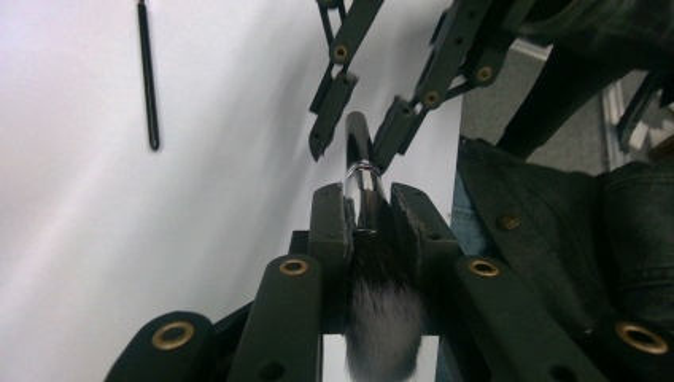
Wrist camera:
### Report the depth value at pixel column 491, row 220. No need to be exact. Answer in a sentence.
From the viewpoint of this photo, pixel column 491, row 220 is 31 cm away.

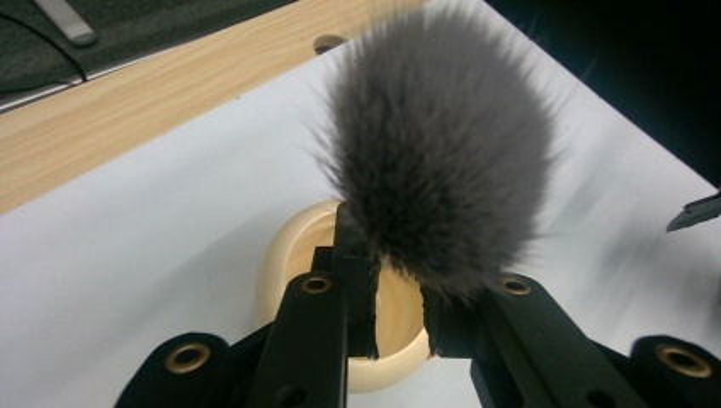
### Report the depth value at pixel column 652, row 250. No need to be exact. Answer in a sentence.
From the viewpoint of this photo, pixel column 652, row 250 is 39 cm away.

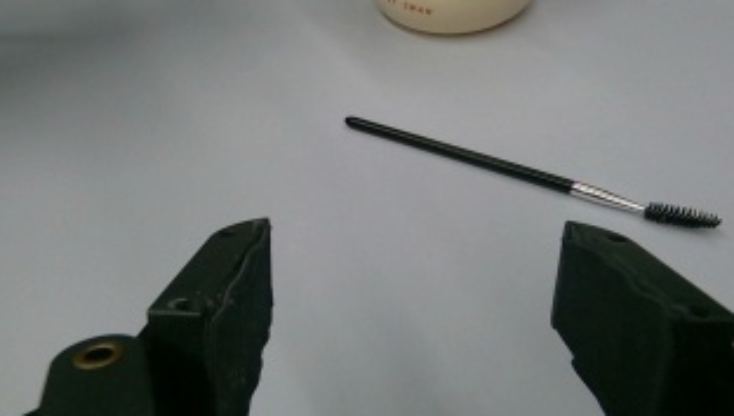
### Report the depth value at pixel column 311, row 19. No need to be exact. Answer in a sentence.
From the viewpoint of this photo, pixel column 311, row 19 is 34 cm away.

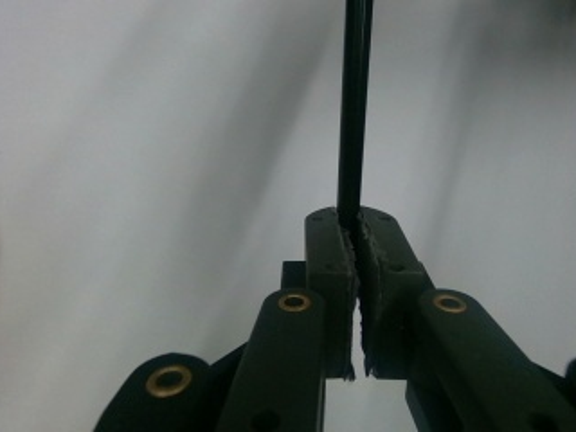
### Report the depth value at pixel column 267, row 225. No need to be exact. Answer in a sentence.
From the viewpoint of this photo, pixel column 267, row 225 is 19 cm away.

